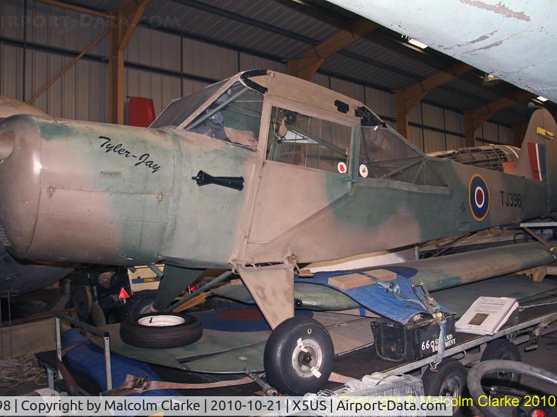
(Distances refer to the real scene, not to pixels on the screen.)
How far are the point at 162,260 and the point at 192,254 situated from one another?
266 millimetres

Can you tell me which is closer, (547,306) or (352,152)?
(352,152)

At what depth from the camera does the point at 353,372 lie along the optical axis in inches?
148

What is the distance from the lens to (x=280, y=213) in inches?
160

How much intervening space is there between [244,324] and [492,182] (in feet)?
13.9

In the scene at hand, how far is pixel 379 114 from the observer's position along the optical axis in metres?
23.2

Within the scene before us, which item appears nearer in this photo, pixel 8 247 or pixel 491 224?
pixel 8 247

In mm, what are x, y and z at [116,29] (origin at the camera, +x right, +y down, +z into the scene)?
(-5004, -5533, 14503)

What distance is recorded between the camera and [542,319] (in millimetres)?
5236

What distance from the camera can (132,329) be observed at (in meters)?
4.12

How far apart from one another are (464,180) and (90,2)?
12610mm

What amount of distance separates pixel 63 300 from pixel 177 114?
5.62 m

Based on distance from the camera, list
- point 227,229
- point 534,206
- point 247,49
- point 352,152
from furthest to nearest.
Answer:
point 247,49
point 534,206
point 352,152
point 227,229

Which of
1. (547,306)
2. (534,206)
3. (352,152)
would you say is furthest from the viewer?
(534,206)

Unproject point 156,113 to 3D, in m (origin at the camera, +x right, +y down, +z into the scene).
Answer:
(-4.25, -3.33, 16.39)

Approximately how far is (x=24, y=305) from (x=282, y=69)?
13748 millimetres

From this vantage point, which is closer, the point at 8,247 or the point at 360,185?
the point at 8,247

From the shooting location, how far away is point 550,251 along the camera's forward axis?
22.7 feet

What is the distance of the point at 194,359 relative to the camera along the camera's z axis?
12.8 feet

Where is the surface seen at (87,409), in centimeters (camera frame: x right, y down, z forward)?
(-121, 128, 297)

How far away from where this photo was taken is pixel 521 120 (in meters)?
33.1

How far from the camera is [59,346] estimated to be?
412cm

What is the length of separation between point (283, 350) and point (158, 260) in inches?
47.4
